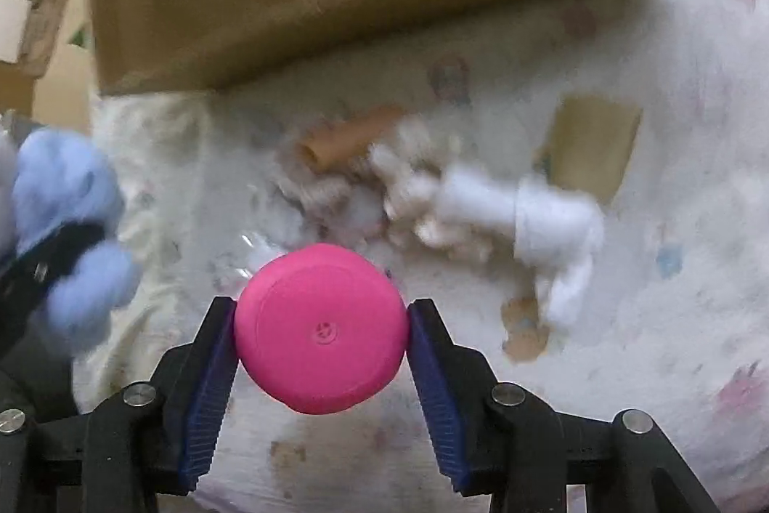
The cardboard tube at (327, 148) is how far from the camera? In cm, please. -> 19
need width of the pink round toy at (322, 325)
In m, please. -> 0.04
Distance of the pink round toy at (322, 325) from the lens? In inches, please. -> 4
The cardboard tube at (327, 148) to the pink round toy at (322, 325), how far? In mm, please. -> 103
